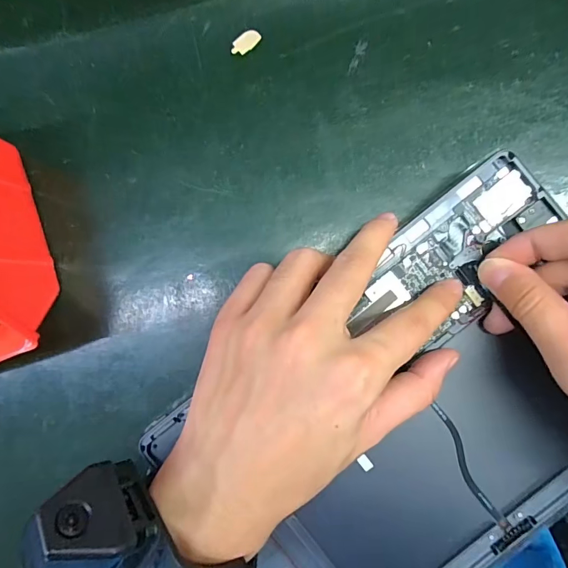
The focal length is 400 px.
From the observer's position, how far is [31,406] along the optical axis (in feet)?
0.81

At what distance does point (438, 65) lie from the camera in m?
0.24

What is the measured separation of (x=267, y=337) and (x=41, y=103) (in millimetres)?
213

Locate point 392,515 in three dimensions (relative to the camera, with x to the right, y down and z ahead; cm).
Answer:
(5.9, 12.7, 21.6)

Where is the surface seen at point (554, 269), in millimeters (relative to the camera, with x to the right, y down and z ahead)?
(133, -7, 194)

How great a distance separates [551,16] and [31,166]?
332mm

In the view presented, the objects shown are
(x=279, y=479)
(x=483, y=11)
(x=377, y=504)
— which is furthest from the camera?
(x=483, y=11)

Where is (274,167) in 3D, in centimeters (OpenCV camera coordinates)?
(-0.6, -7.2, 24.4)

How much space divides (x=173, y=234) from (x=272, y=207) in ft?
0.21

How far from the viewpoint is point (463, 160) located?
0.784ft

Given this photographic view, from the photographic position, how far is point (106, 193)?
0.804 ft

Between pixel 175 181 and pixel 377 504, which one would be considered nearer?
pixel 377 504

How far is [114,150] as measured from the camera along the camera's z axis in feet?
0.81

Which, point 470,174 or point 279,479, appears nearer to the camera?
point 279,479

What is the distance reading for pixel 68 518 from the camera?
13.6cm

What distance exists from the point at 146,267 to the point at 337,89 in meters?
0.16

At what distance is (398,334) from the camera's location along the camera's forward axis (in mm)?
172

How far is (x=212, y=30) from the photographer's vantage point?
0.795 ft

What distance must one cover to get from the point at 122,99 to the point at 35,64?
0.06m

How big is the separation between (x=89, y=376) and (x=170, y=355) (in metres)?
0.05

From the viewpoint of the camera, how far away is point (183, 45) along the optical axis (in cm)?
24.4

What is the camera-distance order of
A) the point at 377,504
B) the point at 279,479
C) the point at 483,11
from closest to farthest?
the point at 279,479 → the point at 377,504 → the point at 483,11

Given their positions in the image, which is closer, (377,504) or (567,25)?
(377,504)
